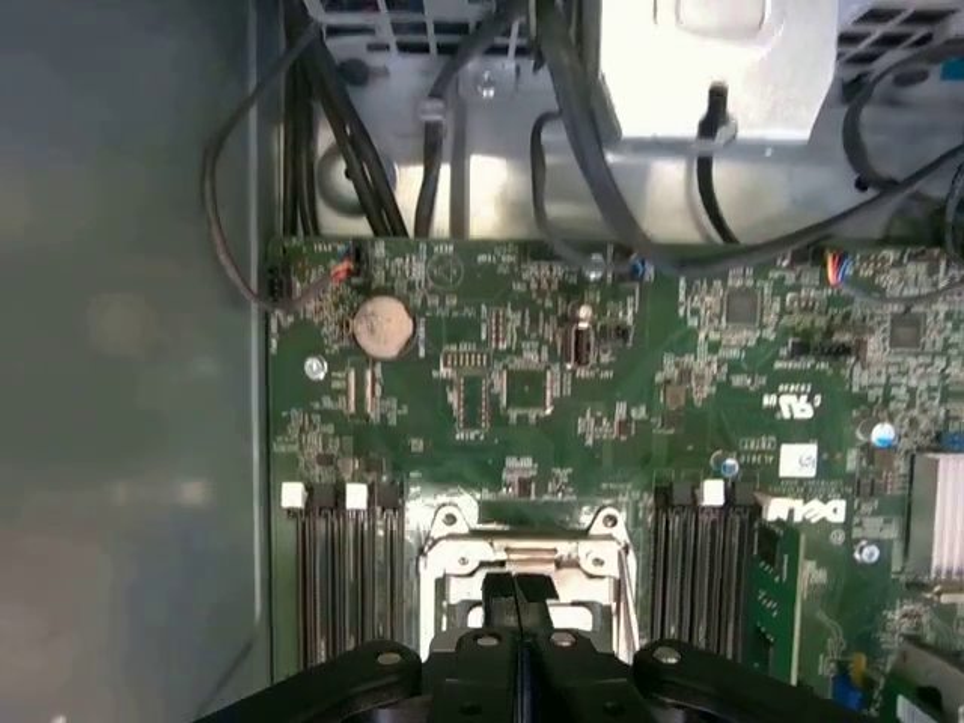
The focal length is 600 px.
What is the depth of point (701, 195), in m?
0.210
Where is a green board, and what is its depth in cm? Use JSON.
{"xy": [758, 368], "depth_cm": 20.9}
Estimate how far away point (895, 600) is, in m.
0.215
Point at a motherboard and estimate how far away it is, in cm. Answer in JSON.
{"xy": [711, 451], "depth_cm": 21.0}
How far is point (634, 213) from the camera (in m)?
0.217
